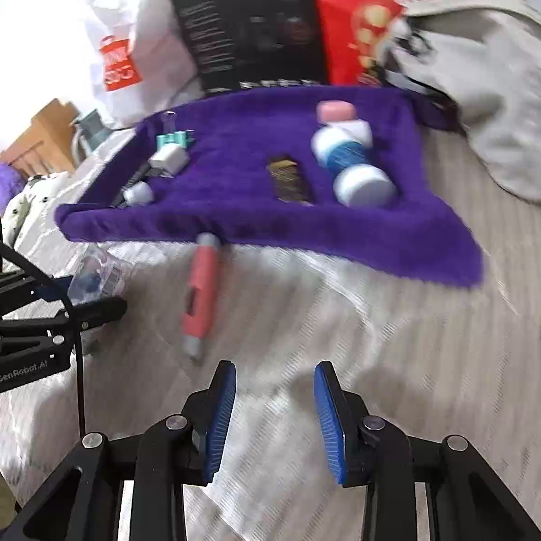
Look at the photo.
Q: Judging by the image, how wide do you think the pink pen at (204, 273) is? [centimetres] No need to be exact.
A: 2 centimeters
